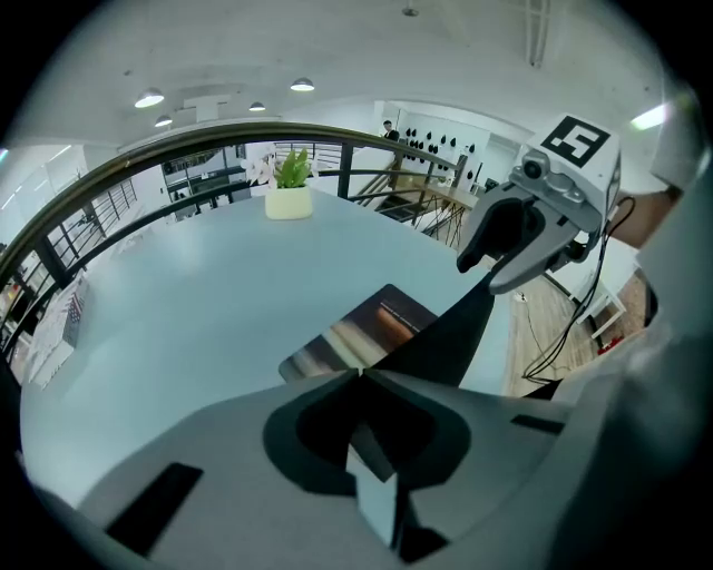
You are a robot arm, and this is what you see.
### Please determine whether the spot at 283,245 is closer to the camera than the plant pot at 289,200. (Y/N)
Y.

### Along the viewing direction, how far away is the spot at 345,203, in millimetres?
Somewhere near 526 millimetres.

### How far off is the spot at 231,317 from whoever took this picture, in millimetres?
Approximately 181 millimetres.

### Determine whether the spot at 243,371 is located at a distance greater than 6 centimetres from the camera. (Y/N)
Y.

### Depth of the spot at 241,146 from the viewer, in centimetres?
Roughly 383.2 centimetres.

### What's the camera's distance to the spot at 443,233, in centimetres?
232.3 centimetres from the camera.

